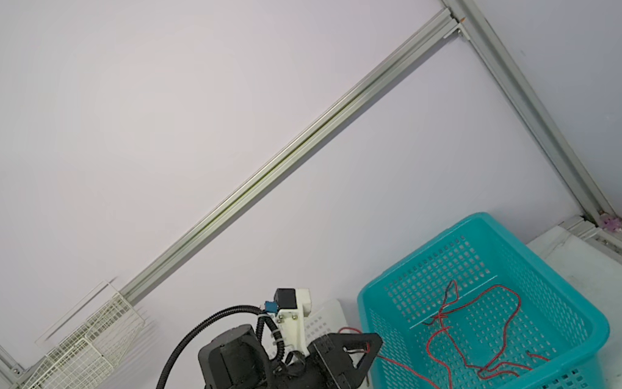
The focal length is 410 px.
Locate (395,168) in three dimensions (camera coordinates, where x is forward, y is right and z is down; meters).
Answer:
(0.783, 0.145, -0.042)

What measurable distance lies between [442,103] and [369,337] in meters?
0.406

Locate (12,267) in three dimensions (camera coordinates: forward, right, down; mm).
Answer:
(828, -676, 155)

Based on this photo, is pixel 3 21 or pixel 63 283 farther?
pixel 63 283

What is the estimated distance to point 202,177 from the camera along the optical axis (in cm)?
77.9

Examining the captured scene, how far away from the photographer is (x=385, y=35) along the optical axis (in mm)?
720

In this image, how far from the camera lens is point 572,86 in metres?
0.608

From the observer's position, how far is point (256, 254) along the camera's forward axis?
826 millimetres

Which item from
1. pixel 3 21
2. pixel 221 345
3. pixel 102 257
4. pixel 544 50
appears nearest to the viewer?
pixel 221 345

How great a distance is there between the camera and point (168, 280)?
0.840m

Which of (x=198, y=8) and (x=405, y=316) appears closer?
(x=198, y=8)

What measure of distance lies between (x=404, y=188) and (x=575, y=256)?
27.0cm

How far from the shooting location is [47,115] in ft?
2.423

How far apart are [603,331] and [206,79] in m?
0.637

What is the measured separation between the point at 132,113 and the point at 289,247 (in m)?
0.388

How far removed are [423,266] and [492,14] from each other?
39.3 centimetres

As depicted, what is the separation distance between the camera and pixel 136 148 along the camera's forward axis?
76.1cm

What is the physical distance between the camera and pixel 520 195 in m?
0.800

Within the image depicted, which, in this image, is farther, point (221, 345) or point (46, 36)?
point (46, 36)

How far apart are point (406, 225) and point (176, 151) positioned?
0.456m

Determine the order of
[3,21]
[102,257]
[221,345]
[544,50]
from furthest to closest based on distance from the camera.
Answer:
[102,257], [3,21], [544,50], [221,345]

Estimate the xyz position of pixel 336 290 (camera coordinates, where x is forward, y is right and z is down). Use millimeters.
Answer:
(850, 45, 184)

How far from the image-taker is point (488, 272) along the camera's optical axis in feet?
2.519
